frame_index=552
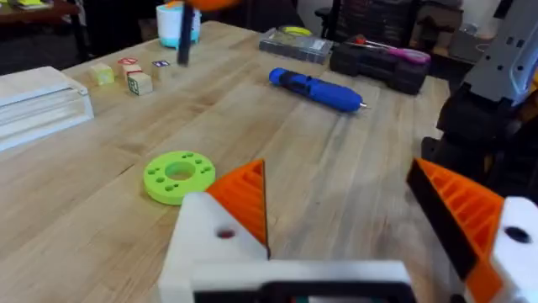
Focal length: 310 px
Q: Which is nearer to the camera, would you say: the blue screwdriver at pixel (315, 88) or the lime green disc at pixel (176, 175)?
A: The lime green disc
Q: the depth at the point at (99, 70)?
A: 57.2 centimeters
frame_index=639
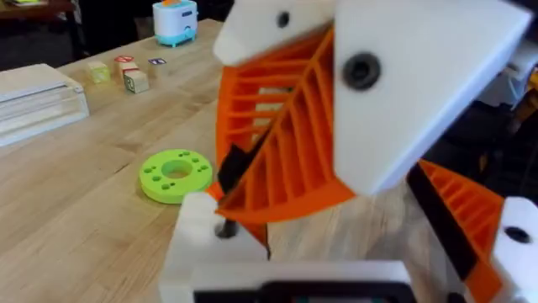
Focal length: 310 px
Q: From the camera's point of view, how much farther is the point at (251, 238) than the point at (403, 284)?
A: 4.0 centimeters
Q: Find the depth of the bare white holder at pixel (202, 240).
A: 11.2 centimeters
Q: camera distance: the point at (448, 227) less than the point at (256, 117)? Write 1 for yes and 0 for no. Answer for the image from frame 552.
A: 1
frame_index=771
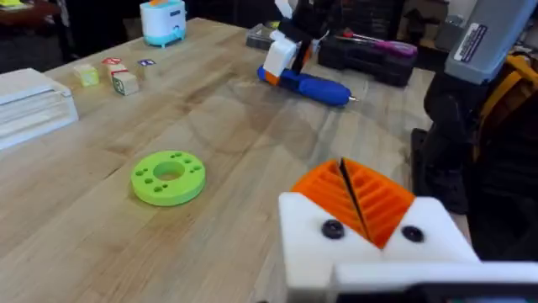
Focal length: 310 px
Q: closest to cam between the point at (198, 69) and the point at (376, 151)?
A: The point at (376, 151)
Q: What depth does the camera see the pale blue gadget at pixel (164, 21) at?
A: 73.7 centimeters
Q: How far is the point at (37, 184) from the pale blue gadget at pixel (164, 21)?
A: 51.3 centimeters
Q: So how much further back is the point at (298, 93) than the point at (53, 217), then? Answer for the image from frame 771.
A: 31.2 centimeters
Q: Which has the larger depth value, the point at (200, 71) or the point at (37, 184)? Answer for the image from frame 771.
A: The point at (200, 71)
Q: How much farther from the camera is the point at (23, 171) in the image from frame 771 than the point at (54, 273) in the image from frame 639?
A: 10.1 centimeters
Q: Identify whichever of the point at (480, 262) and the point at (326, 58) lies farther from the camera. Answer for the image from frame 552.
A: The point at (326, 58)
